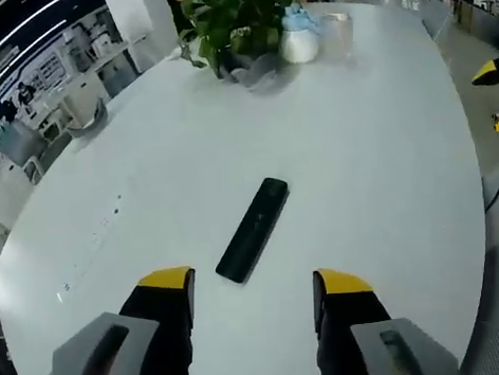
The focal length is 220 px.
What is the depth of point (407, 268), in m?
0.193
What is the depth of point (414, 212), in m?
0.234
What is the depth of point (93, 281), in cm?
26.9
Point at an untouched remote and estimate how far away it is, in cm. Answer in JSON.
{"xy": [253, 229], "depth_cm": 27.3}
